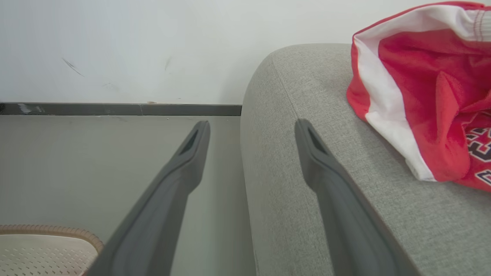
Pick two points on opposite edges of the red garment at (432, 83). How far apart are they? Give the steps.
Real size ~ 14.0 cm
Edge pixels: (432, 4), (432, 180)
Size in pixels = 180 - 4 = 176 px
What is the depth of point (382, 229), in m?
0.06
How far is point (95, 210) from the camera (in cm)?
50.3
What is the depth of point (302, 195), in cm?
21.4
